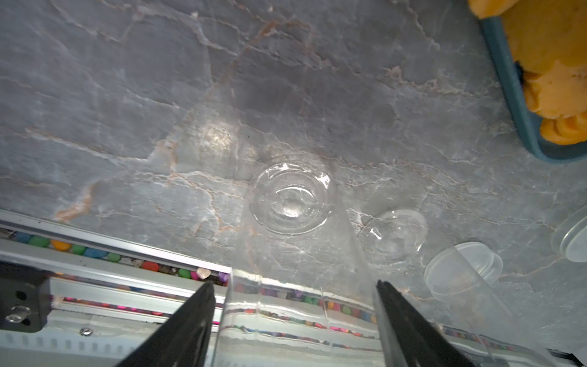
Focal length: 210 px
If the hand keeps moving straight where it points, how far until the fingertips are level with the blue tray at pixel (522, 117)? A rough figure will do. Write numbers in words.
=> five centimetres
What lateral correction lines the TCP up with the blue tray? A rough figure will do. Write numbers in words.
=> right by thirteen centimetres
